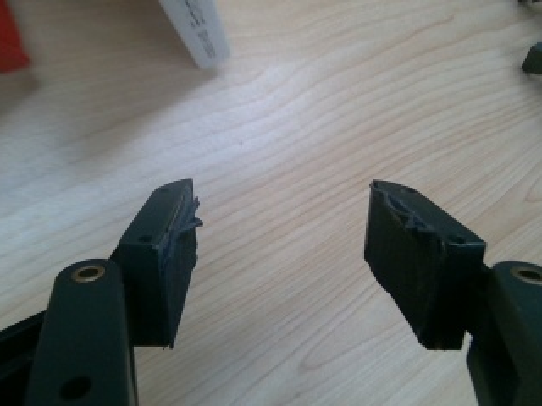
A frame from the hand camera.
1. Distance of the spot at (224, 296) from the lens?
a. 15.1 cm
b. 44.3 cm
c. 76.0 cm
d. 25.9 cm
a
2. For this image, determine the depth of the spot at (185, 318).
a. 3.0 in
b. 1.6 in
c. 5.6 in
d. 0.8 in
c
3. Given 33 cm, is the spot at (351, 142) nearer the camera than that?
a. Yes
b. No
a
